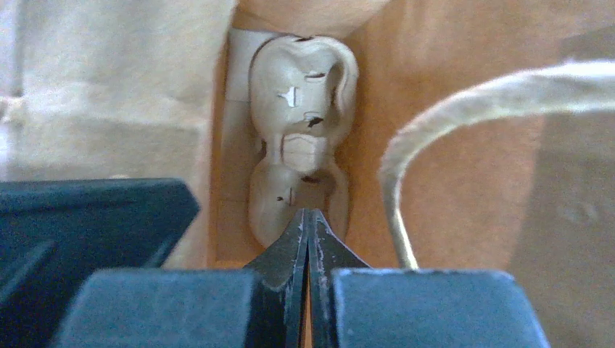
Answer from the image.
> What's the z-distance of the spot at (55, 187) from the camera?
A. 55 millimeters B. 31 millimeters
A.
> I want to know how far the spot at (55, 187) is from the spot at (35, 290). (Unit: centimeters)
1.8 centimeters
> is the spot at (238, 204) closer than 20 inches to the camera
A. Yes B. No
A.
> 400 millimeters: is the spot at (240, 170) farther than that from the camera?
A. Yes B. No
B.
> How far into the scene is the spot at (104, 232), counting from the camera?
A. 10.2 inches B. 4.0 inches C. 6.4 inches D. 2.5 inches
D.
